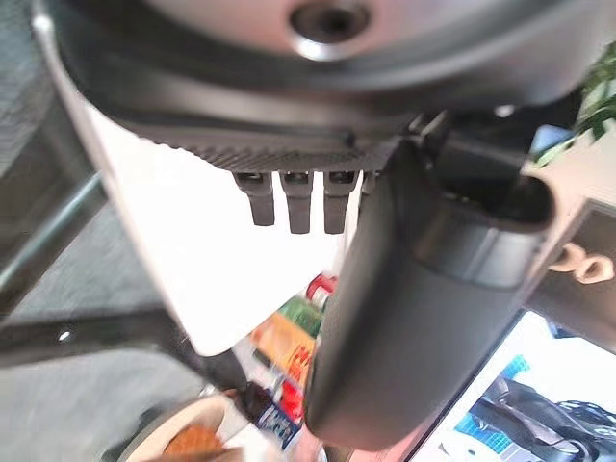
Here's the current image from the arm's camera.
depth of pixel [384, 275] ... 5.7 centimetres
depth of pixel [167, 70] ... 4.8 centimetres
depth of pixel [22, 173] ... 19.1 centimetres
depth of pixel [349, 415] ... 8.0 centimetres
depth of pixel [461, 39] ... 4.1 centimetres
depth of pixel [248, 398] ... 53.9 centimetres
